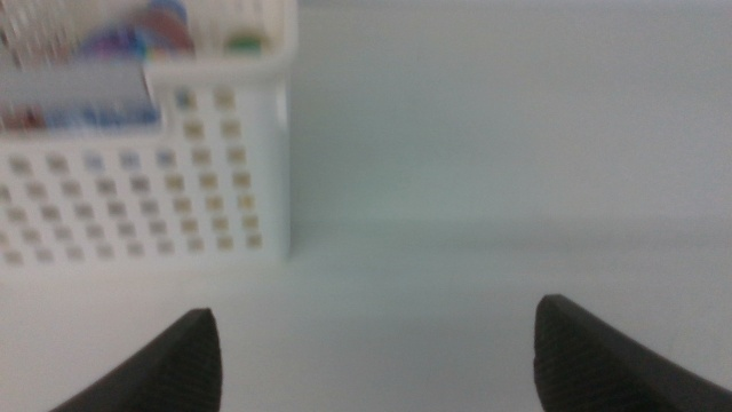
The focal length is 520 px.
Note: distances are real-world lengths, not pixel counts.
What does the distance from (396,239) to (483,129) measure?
0.144 m

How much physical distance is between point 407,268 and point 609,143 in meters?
0.207

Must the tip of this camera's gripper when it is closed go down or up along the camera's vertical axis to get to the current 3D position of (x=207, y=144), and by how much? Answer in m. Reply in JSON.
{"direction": "up", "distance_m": 0.062}

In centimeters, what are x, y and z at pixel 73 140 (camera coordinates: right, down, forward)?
(-14.5, -3.2, 25.8)

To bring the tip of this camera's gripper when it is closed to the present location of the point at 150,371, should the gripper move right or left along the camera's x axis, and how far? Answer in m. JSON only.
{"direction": "left", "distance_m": 0.040}

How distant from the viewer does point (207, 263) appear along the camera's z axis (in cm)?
31.3

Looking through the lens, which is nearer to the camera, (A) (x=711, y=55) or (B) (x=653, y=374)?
(B) (x=653, y=374)

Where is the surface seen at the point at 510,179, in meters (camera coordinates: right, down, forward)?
(0.103, -0.019, 0.372)

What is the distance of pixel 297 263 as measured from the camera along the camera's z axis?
0.313m

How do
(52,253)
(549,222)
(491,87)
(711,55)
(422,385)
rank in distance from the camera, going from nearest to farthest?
(422,385)
(52,253)
(549,222)
(491,87)
(711,55)

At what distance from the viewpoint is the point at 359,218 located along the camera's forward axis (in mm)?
342

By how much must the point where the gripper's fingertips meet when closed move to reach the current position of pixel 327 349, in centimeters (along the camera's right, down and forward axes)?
(-2.4, 4.4, 15.0)

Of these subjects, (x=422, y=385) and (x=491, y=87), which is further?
(x=491, y=87)

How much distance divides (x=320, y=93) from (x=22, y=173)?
0.249 m

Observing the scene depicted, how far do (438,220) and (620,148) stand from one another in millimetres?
167

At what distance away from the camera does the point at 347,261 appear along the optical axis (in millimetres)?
314

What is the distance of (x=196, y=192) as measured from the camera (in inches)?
11.45

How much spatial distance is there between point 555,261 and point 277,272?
0.167 m

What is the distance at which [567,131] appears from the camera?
417mm

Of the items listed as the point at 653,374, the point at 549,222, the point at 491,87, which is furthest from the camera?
the point at 491,87

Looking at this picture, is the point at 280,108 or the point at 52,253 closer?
the point at 280,108

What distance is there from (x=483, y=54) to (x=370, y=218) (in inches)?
10.14

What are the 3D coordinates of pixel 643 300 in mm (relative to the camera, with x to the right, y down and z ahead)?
(155, 53, 293)

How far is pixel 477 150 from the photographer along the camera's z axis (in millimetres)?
397

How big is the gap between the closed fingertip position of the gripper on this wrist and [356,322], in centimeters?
16.6

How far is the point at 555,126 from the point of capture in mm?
421

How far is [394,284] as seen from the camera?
301 millimetres
